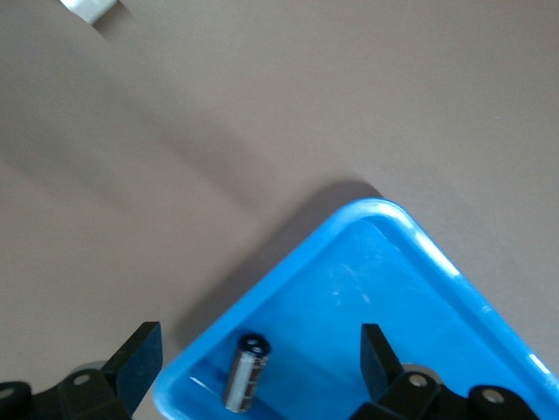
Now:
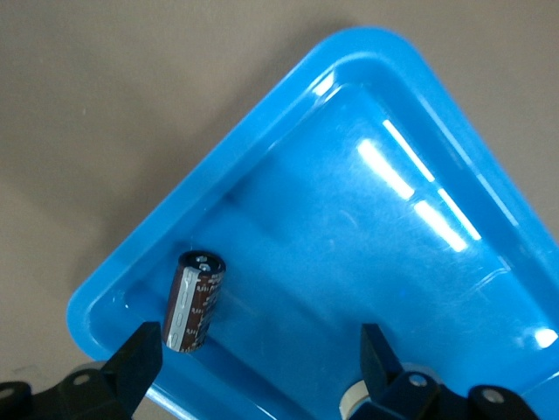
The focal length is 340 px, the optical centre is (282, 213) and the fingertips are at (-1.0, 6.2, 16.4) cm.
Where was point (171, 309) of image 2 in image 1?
[231, 380]
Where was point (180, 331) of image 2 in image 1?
[239, 397]
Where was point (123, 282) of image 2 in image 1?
[196, 367]
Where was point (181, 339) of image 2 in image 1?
[240, 403]
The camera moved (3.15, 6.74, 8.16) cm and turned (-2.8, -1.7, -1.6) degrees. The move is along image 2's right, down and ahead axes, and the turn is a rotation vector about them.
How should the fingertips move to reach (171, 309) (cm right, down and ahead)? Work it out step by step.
Same point in image 1: (231, 380)
Lens distortion: small
Without the rotation = (231, 380) rotated by (2.8, 1.7, 1.6) degrees = (238, 358)
Disparity in x = 238 − 171 = 67 px
Pixels from centre = 238 − 282 = -44 px
Depth = (focal length × move right − pixels from centre × move ahead) ÷ disparity = (340 × 3.15 − (-44) × 8.16) ÷ 67 = (1071 − (-359.04)) ÷ 67 = 1430.04 ÷ 67 = 21.3 cm
Right of the camera = (x − centre x) × depth ÷ focal length = (171 − 282) × 21.3 ÷ 340 = -7.0 cm
Down from the camera = (y − centre y) × depth ÷ focal length = (309 − 213) × 21.3 ÷ 340 = 6.0 cm
Offset = (right, down, depth) − fingertips = (-7.0, 6.0, 21.3) − (-1.0, 6.2, 16.4) = (-6.0, -0.2, 4.9) cm
Would the fingertips close on that exact spot? no
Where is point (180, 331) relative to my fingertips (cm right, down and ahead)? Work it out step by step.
Same point in image 1: (239, 397)
Lens distortion: small
Without the rotation = (239, 397) rotated by (2.8, 1.7, 1.6) degrees = (245, 374)
Disparity in x = 245 − 180 = 65 px
Pixels from centre = 245 − 282 = -37 px
Depth = (focal length × move right − pixels from centre × move ahead) ÷ disparity = (340 × 3.15 − (-37) × 8.16) ÷ 65 = (1071 − (-301.92)) ÷ 65 = 1372.92 ÷ 65 = 21.1 cm
Right of the camera = (x − centre x) × depth ÷ focal length = (180 − 282) × 21.1 ÷ 340 = -6.3 cm
Down from the camera = (y − centre y) × depth ÷ focal length = (331 − 213) × 21.1 ÷ 340 = 7.3 cm
Offset = (right, down, depth) − fingertips = (-6.3, 7.3, 21.1) − (-1.0, 6.2, 16.4) = (-5.3, 1.1, 4.7) cm
Would the fingertips close on that exact spot? no
